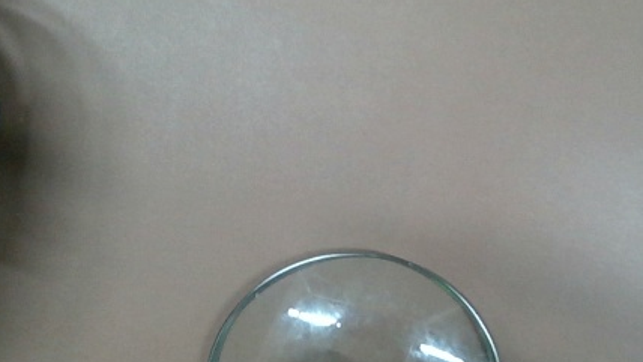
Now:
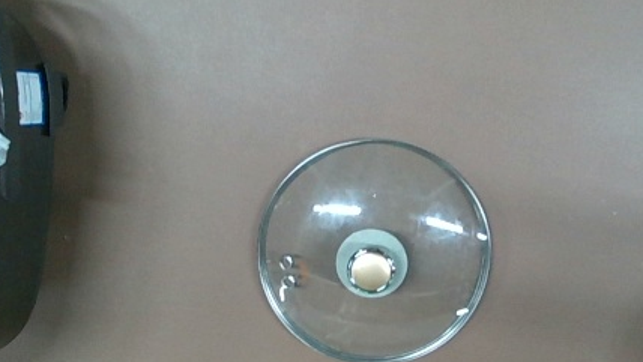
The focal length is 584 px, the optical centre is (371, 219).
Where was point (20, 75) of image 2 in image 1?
out of view
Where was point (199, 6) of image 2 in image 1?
[190, 49]
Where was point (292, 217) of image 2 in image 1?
[258, 331]
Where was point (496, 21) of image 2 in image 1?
[555, 138]
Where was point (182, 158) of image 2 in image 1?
[131, 233]
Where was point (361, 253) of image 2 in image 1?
out of view
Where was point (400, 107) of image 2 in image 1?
[420, 219]
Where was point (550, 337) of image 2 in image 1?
out of view
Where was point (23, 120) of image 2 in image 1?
out of view
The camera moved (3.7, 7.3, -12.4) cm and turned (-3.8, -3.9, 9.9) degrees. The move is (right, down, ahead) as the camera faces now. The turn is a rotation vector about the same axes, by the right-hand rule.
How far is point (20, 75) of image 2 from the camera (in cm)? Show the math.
Same point in image 1: out of view, so can't triangulate
Estimated depth ≈ 47.6 cm
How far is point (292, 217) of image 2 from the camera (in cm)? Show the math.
Same point in image 1: (258, 331)
Lens distortion: small
With the camera's turn undone = (258, 331) rotated by (3.8, 3.9, -9.9) degrees = (317, 305)
Disparity in y = 305 - 217 = 88 px
Pixels from centre = 305 - 219 = 86 px
Depth = (focal length * move down - pixels from centre * move ahead) / disparity = (584 * 7.3 - 86 * (-12.4)) / 88 = (4263.2 - (-1066.4)) / 88 = 5329.6 / 88 = 60.6 cm
